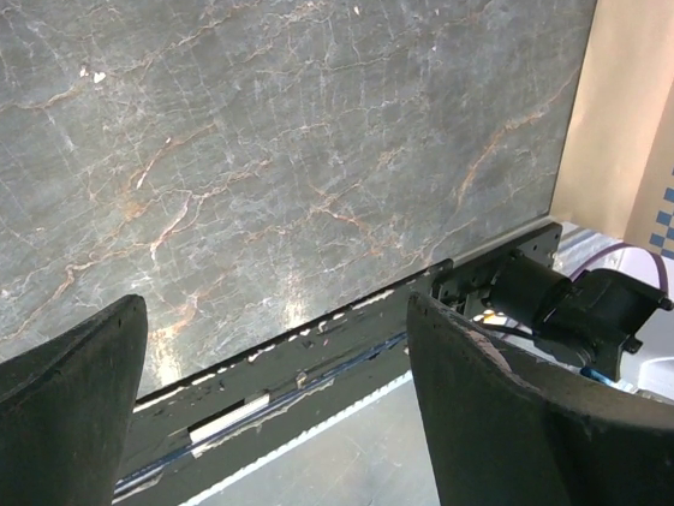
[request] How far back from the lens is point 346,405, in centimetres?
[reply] About 49.3 cm from the camera.
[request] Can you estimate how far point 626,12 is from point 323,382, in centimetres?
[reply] Estimated: 41.1 cm.
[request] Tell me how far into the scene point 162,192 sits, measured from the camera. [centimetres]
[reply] Point 162,192 sits about 28.6 cm away.
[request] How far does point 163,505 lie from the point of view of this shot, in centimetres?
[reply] About 39.1 cm from the camera.
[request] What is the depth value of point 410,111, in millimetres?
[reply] Roughly 386 mm.
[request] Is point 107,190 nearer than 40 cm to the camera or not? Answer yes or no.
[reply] yes
